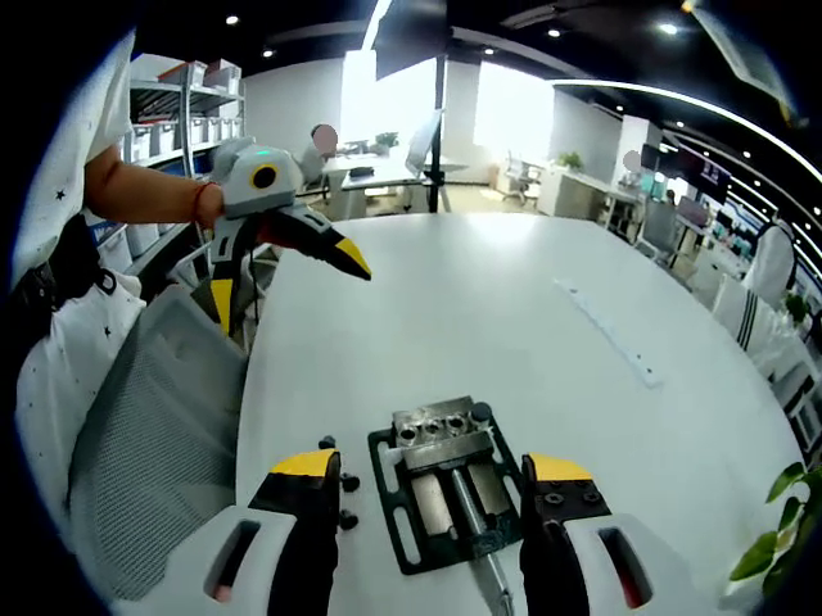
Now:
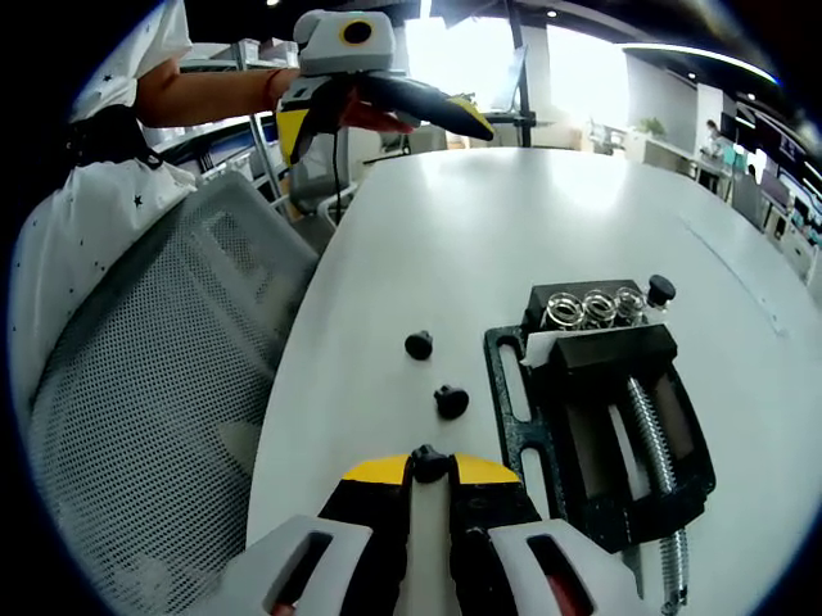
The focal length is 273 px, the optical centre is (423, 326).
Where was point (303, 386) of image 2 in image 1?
[257, 472]
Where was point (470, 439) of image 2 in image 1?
[363, 502]
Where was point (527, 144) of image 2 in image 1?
[434, 207]
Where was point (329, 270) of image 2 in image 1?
[255, 378]
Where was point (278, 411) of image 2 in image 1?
[244, 489]
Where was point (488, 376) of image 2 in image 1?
[372, 463]
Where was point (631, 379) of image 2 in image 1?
[454, 470]
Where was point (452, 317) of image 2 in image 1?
[348, 421]
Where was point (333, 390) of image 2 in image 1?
hidden
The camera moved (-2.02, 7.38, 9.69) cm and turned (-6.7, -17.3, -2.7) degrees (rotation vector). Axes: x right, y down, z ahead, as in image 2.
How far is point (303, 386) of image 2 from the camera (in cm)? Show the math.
Match in image 1: (257, 472)
Lens distortion: too large to triangulate
Depth ≈ 17.4 cm
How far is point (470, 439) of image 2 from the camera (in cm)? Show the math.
Match in image 1: (363, 502)
Lens distortion: too large to triangulate
Depth ≈ 13.6 cm
